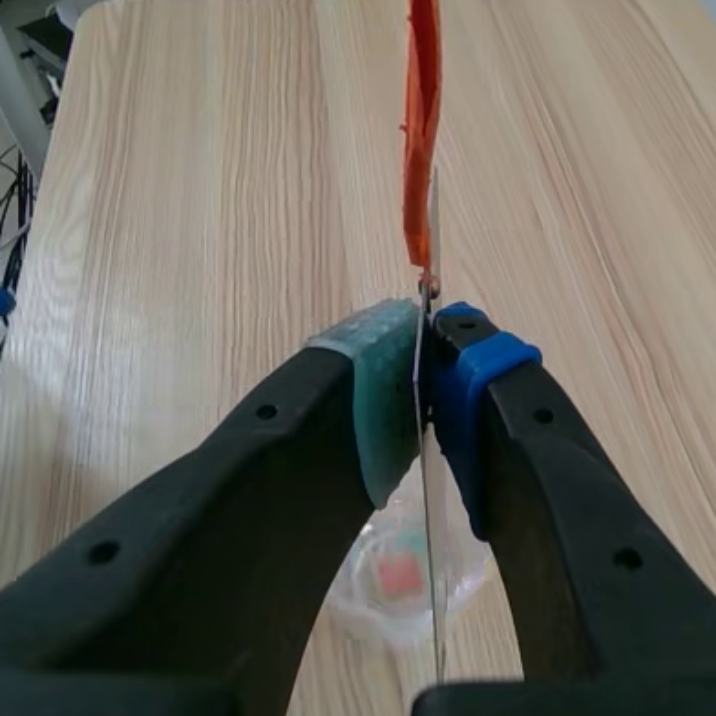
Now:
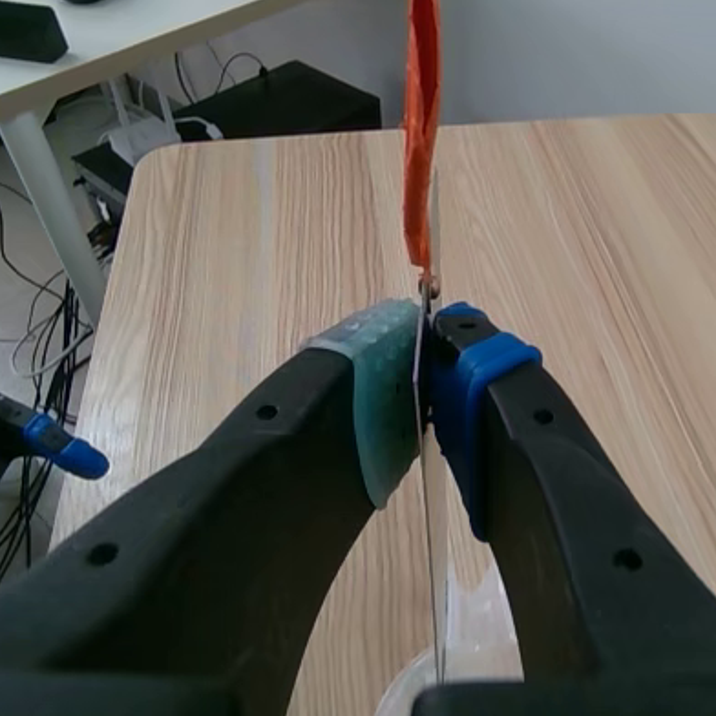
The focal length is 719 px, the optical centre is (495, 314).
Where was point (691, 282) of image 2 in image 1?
[625, 146]
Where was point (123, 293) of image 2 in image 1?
[69, 140]
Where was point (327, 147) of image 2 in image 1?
[276, 8]
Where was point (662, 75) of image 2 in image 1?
out of view
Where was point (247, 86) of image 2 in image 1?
out of view
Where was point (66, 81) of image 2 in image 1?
out of view
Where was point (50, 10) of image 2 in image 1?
out of view
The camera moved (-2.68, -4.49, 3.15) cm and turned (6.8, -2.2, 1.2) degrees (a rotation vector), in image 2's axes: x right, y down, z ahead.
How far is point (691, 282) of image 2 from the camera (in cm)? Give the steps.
Same point in image 1: (625, 146)
Lens distortion: small
With the camera's turn undone = (625, 146) rotated by (-6.8, 2.2, -1.2) degrees = (648, 230)
Parallax in y = 230 - 282 = -52 px
Pixels from centre = 230 - 314 = -84 px
Depth = (focal length · move down - pixels from centre · move ahead) / parallax = (719 · (-4.49) - (-84) · 3.15) / (-52) = (-3228.31 - (-264.6)) / (-52) = -2963.71 / (-52) = 57.0 cm
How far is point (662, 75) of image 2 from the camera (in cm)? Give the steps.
Same point in image 1: out of view, so can't triangulate
Estimated depth ≈ 99.5 cm
